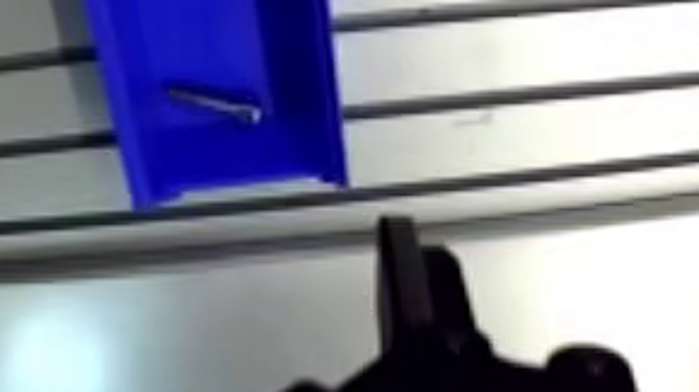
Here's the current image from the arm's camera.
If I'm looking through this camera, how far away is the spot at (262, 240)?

Close to 52.7 centimetres.

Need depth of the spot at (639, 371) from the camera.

Estimated at 58.1 centimetres.

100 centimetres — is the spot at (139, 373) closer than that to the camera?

Yes

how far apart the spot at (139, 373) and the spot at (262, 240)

They're about 12.2 centimetres apart.

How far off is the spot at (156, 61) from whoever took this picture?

Somewhere near 46.5 centimetres.

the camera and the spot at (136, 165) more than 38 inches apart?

No

